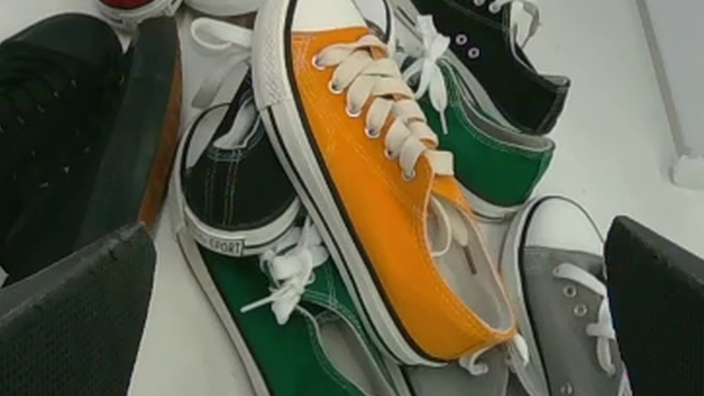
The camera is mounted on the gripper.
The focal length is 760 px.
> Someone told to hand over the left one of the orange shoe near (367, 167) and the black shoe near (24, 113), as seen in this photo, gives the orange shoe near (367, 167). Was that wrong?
yes
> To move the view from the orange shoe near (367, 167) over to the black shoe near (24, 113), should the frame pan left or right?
left
